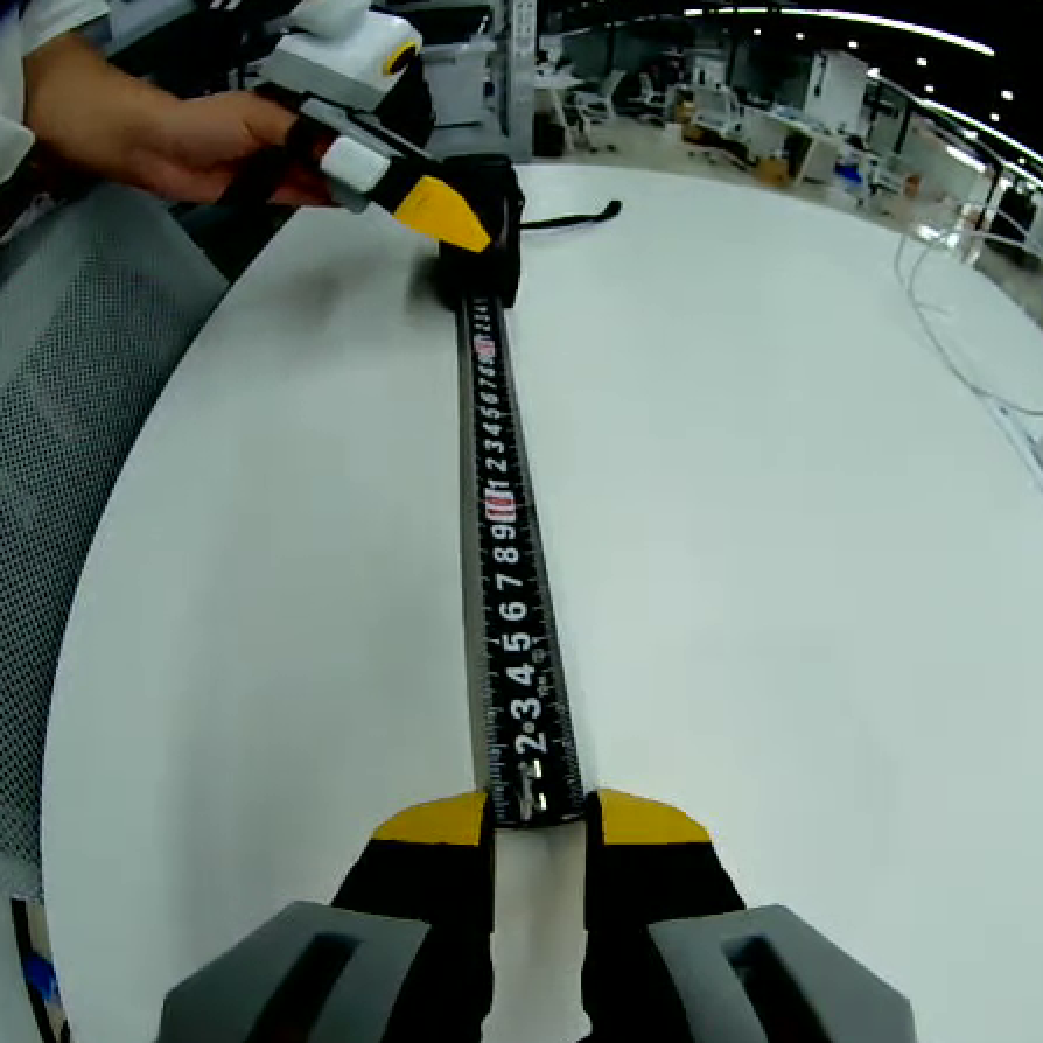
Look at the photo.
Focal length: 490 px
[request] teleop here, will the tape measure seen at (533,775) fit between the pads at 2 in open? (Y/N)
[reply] Y
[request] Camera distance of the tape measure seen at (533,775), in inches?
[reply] 4.4 in
